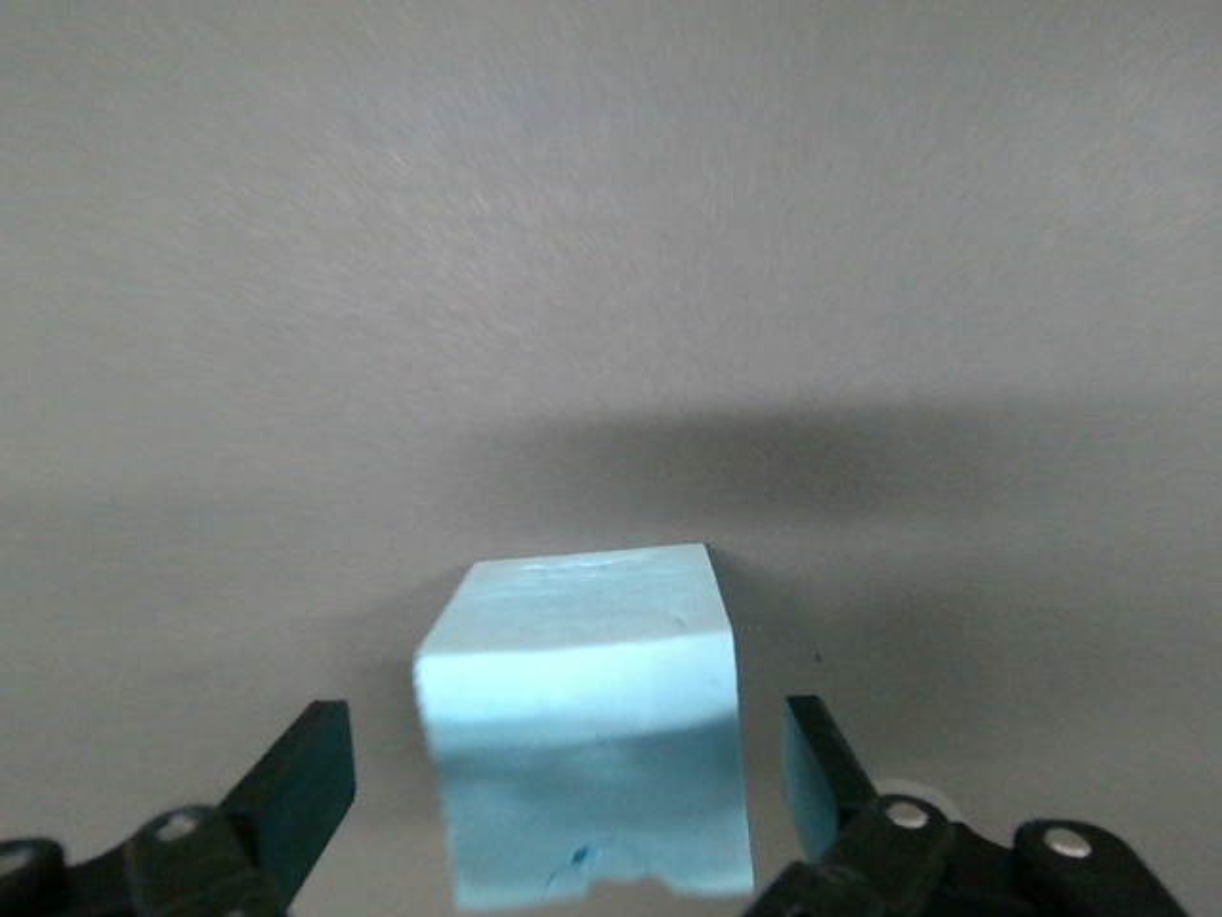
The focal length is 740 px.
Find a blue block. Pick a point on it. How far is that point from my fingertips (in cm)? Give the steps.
Where the fingertips would meet: at (570, 746), depth ≈ 16.4 cm
Blue block: at (579, 682), depth ≈ 13.8 cm
Ahead = object depth − fingertip depth = 13.8 − 16.4 = -2.6 cm
Right of the fingertips ≈ 0.3 cm
Down from the fingertips ≈ -2.2 cm
Straight-line distance = √(ahead² + right² + down²) = √((-2.6)² + 0.3² + (-2.2)²) = 3.4 cm
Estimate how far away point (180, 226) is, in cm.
18.3
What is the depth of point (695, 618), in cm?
14.4
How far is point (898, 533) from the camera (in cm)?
19.3
